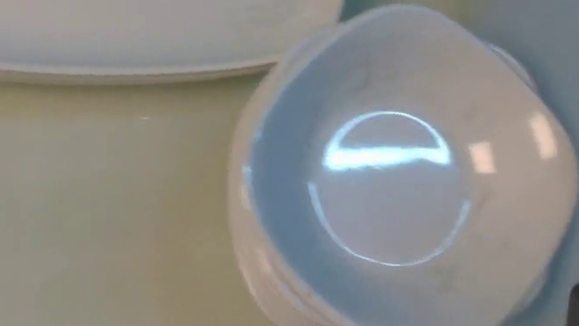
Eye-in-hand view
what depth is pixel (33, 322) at 31.5 centimeters.
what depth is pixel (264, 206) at 28.0 centimeters.
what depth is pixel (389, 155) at 32.7 centimeters.
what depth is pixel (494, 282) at 31.0 centimeters.
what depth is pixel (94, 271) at 32.6 centimeters.
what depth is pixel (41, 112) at 33.4 centimeters.
